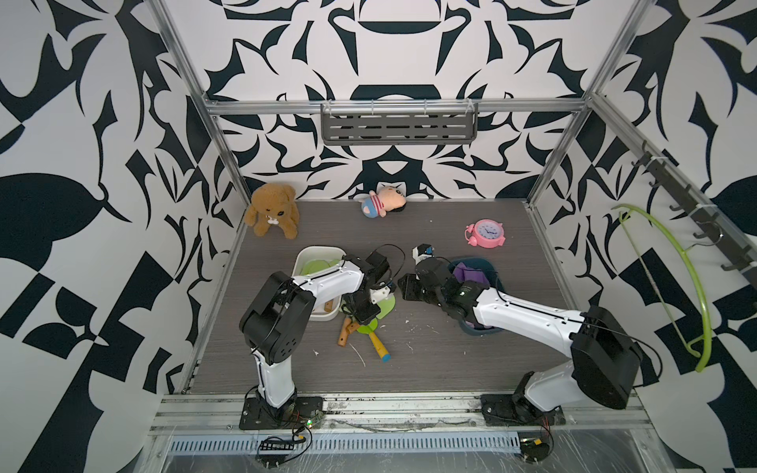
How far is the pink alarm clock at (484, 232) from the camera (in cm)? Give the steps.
Endpoints: (484, 217), (484, 248)
True size ≈ 11.1 cm
Size in pixels = 248 − 217 = 31 px
Focal length ≈ 300 px
Distance = focal length × true size ÷ size in pixels = 300 × 11.1 ÷ 31 = 107.4 cm
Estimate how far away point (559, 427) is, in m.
0.735
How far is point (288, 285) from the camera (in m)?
0.528
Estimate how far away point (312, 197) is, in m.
1.258
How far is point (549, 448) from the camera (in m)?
0.711
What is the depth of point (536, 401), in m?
0.629
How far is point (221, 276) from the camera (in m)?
1.067
